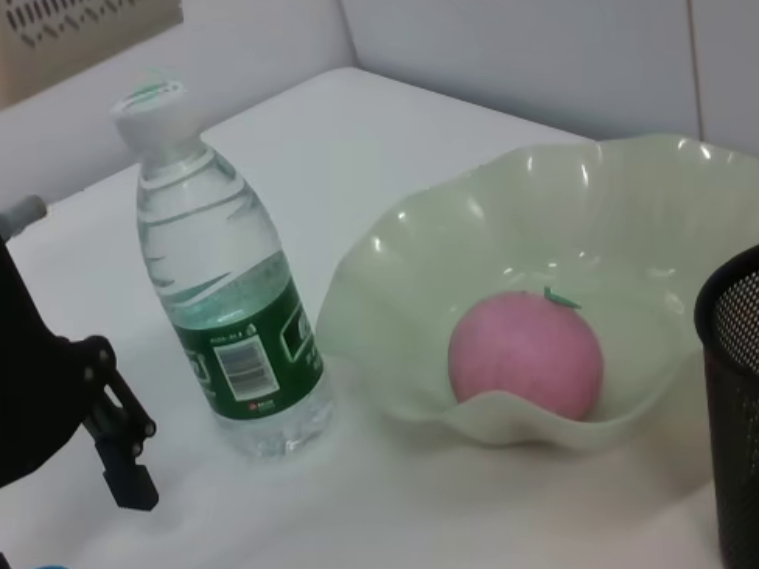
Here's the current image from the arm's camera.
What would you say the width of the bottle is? 5.7 cm
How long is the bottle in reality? 17.9 cm
